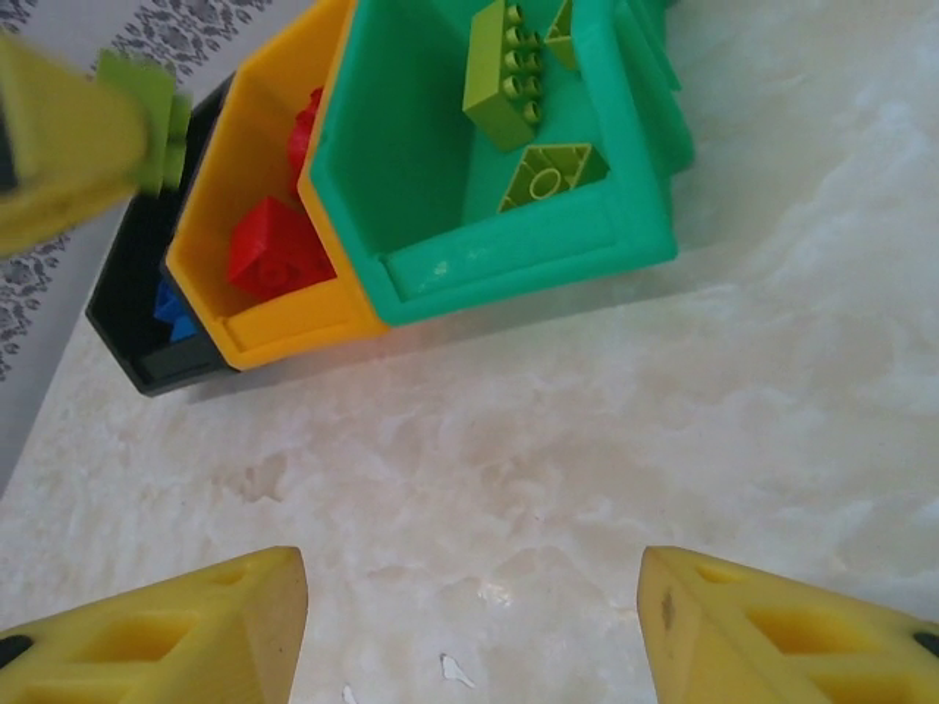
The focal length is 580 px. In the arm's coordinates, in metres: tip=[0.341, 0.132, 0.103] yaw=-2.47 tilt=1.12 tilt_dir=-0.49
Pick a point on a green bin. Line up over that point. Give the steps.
Green bin: pixel (442, 176)
Spot straight below the gripper: (688, 618)
Error right in the picture ~ -0.067 m
Error up in the picture ~ 0.190 m
Picture right, in the arm's axes = (cos(yaw), sin(yaw)) = (cos(-2.47), sin(-2.47)) = (-0.783, -0.622)
Picture up, in the arm's axes = (-sin(yaw), cos(yaw)) = (0.622, -0.783)
Move = error right * picture right + error up * picture up = -0.067 * (-0.783, -0.622) + 0.190 * (0.622, -0.783) = (0.171, -0.107) m
New position = tip + move = (0.341, 0.132) + (0.171, -0.107) = (0.512, 0.025) m
Distance to move = sqrt(0.171**2 + (-0.107)**2) = 0.202 m
Lined up already (within 0.02 m)? 0.202 >= 0.02, so no
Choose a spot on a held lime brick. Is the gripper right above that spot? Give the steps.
Held lime brick: pixel (148, 96)
Spot straight below the gripper: (688, 618)
Error right in the picture ~ -0.072 m
Error up in the picture ~ 0.129 m
Picture right, in the arm's axes = (cos(yaw), sin(yaw)) = (cos(-2.47), sin(-2.47)) = (-0.783, -0.622)
Picture up, in the arm's axes = (-sin(yaw), cos(yaw)) = (0.622, -0.783)
Move = error right * picture right + error up * picture up = -0.072 * (-0.783, -0.622) + 0.129 * (0.622, -0.783) = (0.137, -0.056) m
New position = tip + move = (0.341, 0.132) + (0.137, -0.056) = (0.478, 0.076) m
Distance to move = sqrt(0.137**2 + (-0.056)**2) = 0.148 m
Lined up (within 0.02 m)? 0.148 >= 0.02, so no
